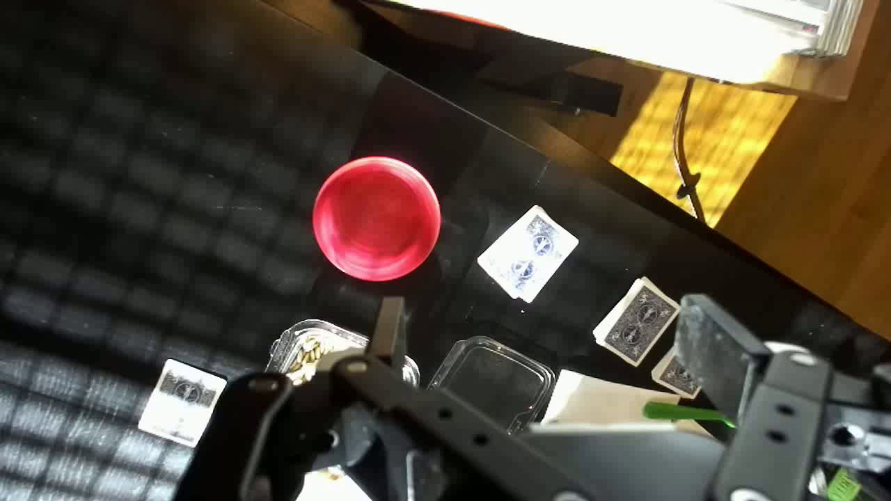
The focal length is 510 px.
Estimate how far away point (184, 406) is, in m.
0.571
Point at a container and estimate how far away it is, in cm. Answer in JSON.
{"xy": [317, 324], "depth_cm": 52.1}
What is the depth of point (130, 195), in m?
0.510
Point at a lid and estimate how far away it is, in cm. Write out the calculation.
Position in the image: (494, 380)
Edges: (448, 354), (544, 408)
Size in the image = sqrt((544 - 448)**2 + (408 - 354)**2) = 110 px
Actual size ~ 13.6 cm
Distance = focal length * actual size / size in the image = 510 * 13.6 / 110 = 63.1 cm
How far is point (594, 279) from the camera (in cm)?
58.1
